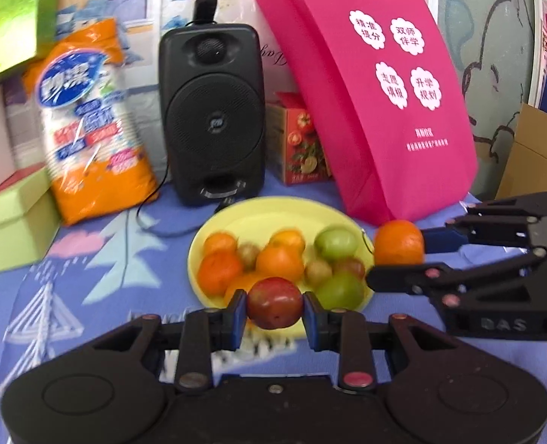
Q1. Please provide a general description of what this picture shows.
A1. Black gripper jaws hold a dark red fruit in front of a yellow plate of assorted fruit on a blue patterned cloth, with a speaker, a bag and packages behind it.

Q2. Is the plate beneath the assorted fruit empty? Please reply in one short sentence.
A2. No, the plate holds several pieces of fruit.

Q3. Can you tell how far the surface at (407, 195) is from the camera? Answer in a sentence.
A3. The depth is 14.2 in.

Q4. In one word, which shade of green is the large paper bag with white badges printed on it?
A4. Pink

Q5. How far into the scene is the surface at (215, 217), counting from the camera? Answer in a sentence.
A5. It's about 13.5 in away.

Q6. What's the camera's distance to the dark red fruit @ (274, 308)? Answer in a sentence.
A6. Its depth is about 5.4 in.

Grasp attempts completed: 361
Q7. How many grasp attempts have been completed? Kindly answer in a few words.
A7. 361 grasp attempts

